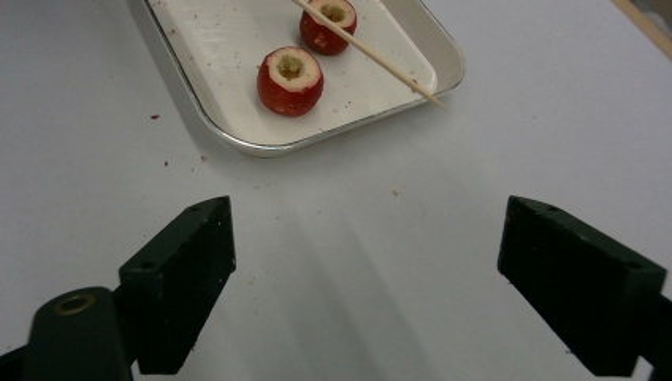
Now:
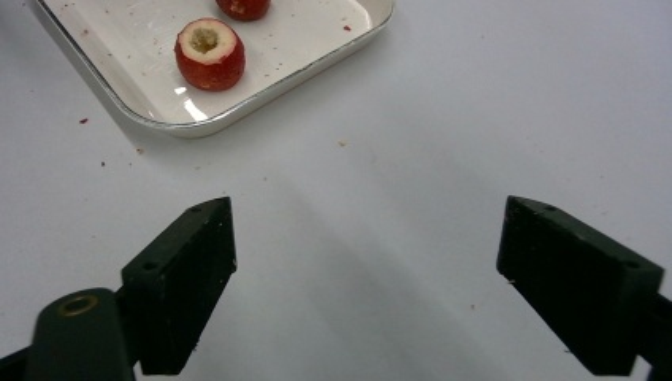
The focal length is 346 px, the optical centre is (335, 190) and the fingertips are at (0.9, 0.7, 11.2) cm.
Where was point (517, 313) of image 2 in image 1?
out of view
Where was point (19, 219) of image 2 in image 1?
[75, 202]
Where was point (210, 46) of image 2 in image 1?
[292, 73]
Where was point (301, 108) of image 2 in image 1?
[361, 150]
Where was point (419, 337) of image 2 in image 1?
out of view
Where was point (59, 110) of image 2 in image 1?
[134, 101]
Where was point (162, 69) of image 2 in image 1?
[238, 82]
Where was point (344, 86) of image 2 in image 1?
[404, 137]
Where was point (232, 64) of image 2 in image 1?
[311, 95]
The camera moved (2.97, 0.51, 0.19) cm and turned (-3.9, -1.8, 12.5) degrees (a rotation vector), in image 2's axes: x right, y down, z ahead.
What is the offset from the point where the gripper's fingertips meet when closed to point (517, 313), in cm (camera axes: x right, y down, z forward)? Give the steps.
Match in image 1: out of view, so can't triangulate
Depth: about 14.3 cm
Right of the camera = (x - centre x) * depth / focal length = (517 - 335) * 14.3 / 346 = 7.5 cm
Down from the camera = (y - centre y) * depth / focal length = (313 - 190) * 14.3 / 346 = 5.1 cm
Offset = (right, down, depth) - fingertips = (7.5, 5.1, 14.3) - (0.9, 0.7, 11.2) = (6.6, 4.4, 3.1) cm
Between the fingers? no
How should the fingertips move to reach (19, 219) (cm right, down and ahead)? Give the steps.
Match in image 1: (75, 202)
Lens distortion: small
With the camera's turn undone = (75, 202) rotated by (3.9, 1.8, -12.5) degrees = (99, 232)
Shift in x = 99 - 19 = 80 px
Pixels from centre = 99 - 335 = -236 px
Depth = (focal length * move right - pixels from centre * move ahead) / shift = (346 * 2.97 - (-236) * 0.19) / 80 = (1027.62 - (-44.84)) / 80 = 1072.46 / 80 = 13.4 cm
Right of the camera: about -12.4 cm
Down from the camera: about 1.2 cm
Offset = (right, down, depth) - fingertips = (-12.4, 1.2, 13.4) - (0.9, 0.7, 11.2) = (-13.3, 0.5, 2.2) cm
Between the fingers? no
